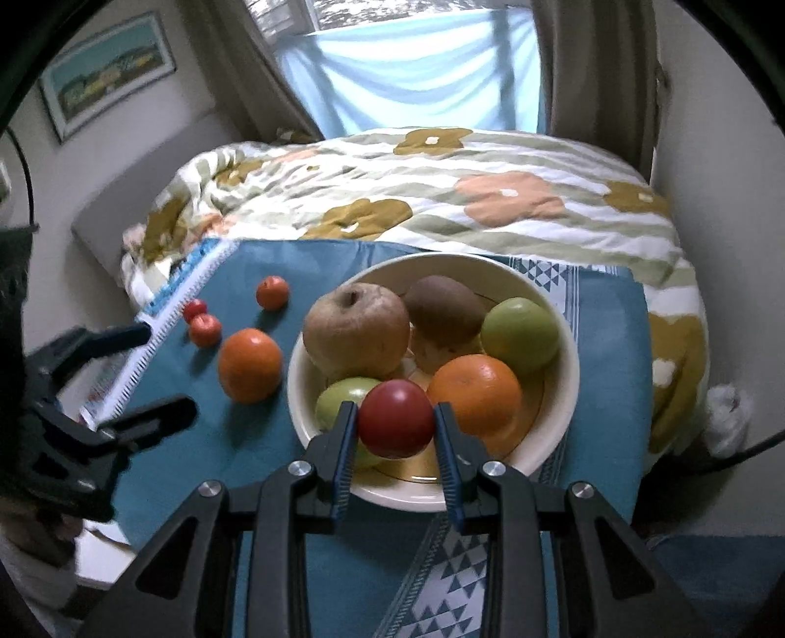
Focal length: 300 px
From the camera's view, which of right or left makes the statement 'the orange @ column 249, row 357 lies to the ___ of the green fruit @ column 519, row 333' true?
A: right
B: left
B
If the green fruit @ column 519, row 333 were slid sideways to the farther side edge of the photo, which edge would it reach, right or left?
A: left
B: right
A
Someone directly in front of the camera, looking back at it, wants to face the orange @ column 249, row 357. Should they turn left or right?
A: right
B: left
A
